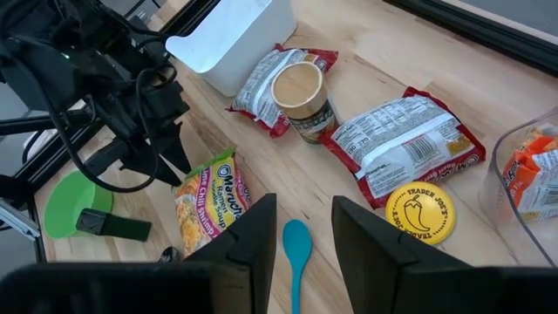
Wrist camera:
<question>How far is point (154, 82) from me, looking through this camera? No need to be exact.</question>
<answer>36cm</answer>
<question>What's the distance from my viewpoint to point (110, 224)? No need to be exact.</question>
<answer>39cm</answer>
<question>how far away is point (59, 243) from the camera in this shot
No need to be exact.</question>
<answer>52cm</answer>
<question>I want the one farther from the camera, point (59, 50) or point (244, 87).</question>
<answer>point (244, 87)</answer>
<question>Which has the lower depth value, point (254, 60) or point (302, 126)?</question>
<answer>point (302, 126)</answer>
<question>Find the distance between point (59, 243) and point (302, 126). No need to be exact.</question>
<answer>51cm</answer>
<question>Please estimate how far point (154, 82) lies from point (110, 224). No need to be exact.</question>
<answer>20cm</answer>
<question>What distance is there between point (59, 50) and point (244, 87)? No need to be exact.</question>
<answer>22cm</answer>
